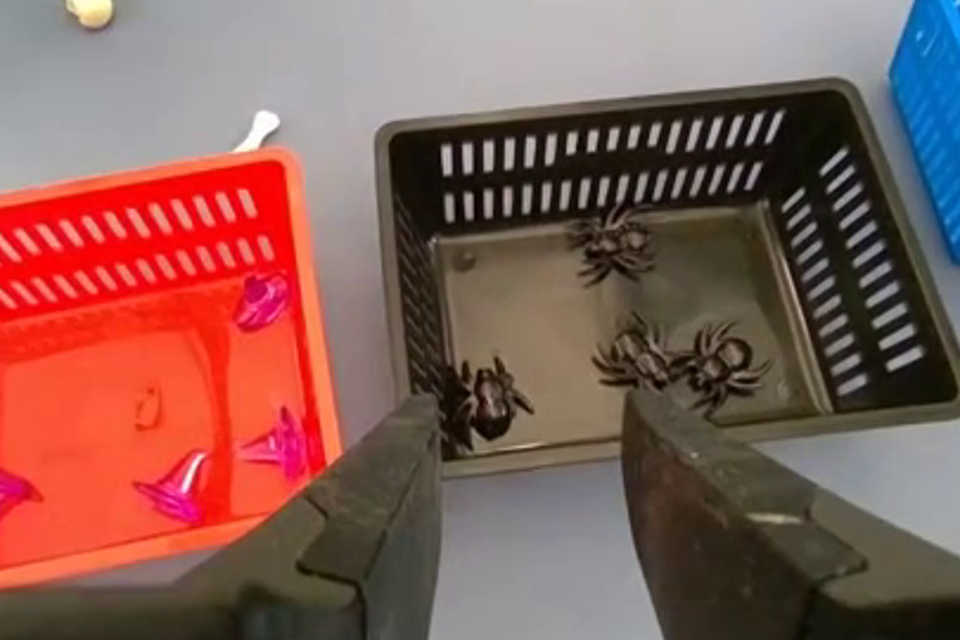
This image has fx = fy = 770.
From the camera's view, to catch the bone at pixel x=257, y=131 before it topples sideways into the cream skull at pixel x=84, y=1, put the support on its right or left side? left
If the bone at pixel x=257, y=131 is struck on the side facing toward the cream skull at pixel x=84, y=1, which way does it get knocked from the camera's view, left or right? right
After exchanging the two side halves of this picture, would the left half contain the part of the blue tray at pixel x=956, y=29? yes
